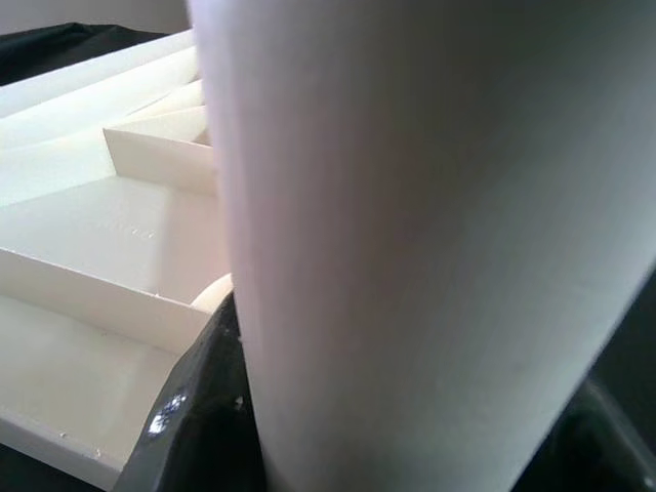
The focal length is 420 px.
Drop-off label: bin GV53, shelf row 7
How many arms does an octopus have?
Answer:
An octopus has eight arms.
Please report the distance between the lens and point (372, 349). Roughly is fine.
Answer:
The depth is 2 in.
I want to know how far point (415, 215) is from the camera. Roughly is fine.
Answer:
Point (415, 215) sits about 2 in away.
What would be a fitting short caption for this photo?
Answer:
Pale tapered object beside a divided tray
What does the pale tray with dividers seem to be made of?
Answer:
It seems to be made of plastic.
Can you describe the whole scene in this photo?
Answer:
A smooth, pale grey tapered object fills much of the view, very close to the camera. Behind it on the left is an off-white tray split into compartments. Glossy black parts show near the bottom, and there is dark material in the background.
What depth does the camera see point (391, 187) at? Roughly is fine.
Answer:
2 in or so.
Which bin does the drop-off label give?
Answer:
Bin GV53
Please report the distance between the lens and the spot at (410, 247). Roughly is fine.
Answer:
Somewhere near 2 in.
